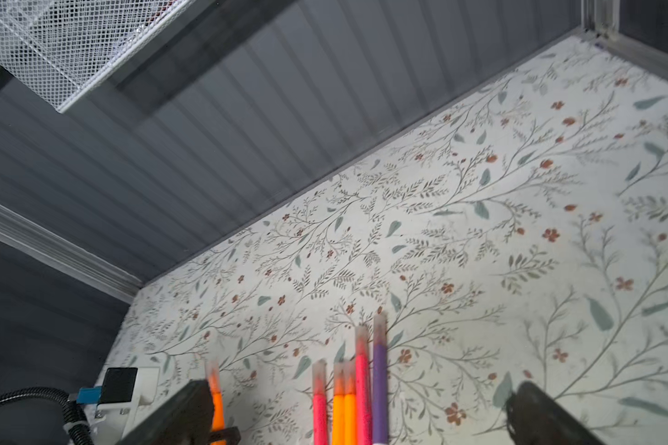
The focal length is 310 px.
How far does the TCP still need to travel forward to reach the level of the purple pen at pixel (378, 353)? 19.5 centimetres ahead.
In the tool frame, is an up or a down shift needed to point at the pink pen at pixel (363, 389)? Go down.
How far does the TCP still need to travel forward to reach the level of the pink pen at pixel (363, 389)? 16.6 centimetres ahead.
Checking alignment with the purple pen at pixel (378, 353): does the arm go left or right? From what I can see, right.
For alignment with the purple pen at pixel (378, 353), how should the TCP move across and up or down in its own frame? Shift 2.3 centimetres right and 20.0 centimetres down.
